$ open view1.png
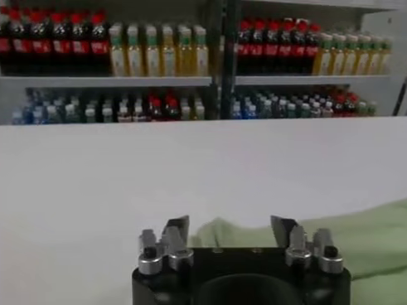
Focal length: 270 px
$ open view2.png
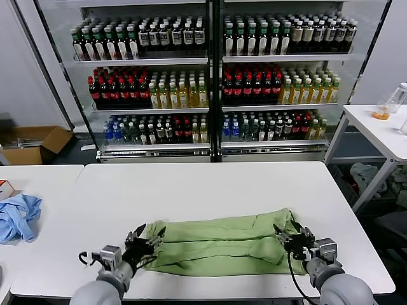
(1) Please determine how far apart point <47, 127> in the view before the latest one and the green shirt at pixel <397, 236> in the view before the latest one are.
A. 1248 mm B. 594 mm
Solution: B. 594 mm
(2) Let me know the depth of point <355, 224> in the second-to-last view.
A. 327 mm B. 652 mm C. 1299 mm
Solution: A. 327 mm
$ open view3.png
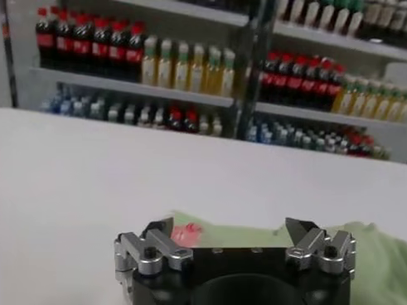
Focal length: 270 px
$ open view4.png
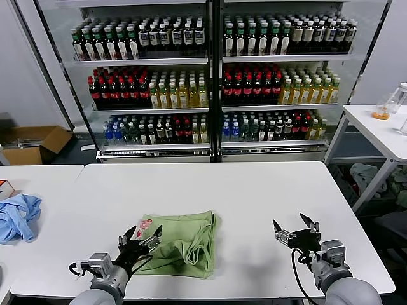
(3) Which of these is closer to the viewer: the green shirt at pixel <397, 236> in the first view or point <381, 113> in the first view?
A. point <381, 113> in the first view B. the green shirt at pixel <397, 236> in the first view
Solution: B. the green shirt at pixel <397, 236> in the first view
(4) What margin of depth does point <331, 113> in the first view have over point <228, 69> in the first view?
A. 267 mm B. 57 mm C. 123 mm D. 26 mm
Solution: A. 267 mm
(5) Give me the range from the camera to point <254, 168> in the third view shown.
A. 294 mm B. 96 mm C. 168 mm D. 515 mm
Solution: D. 515 mm
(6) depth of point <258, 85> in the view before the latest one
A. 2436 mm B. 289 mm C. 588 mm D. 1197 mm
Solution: D. 1197 mm
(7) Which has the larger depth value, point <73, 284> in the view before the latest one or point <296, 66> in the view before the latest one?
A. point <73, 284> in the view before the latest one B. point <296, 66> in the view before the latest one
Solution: B. point <296, 66> in the view before the latest one
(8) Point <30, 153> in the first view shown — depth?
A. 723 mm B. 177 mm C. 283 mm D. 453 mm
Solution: D. 453 mm
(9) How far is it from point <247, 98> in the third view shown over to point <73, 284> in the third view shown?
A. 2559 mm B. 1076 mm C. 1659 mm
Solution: B. 1076 mm
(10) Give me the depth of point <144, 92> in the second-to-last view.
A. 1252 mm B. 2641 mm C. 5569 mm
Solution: A. 1252 mm
